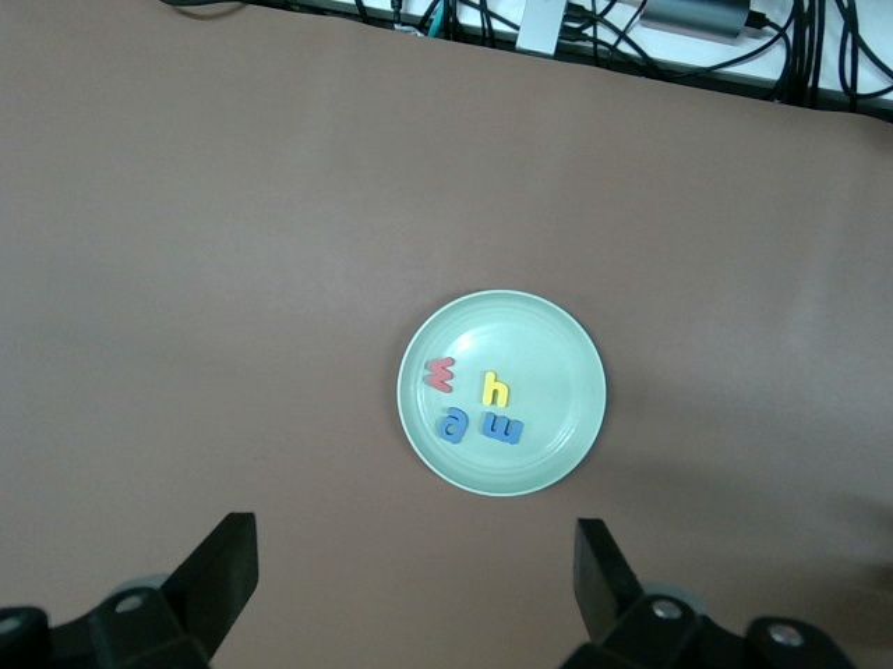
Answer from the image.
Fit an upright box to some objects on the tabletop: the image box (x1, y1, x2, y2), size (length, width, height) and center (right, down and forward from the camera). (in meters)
- light green plate: [398, 290, 606, 496]; [0.196, 0.195, 0.021]; [0.053, 0.057, 0.534] m

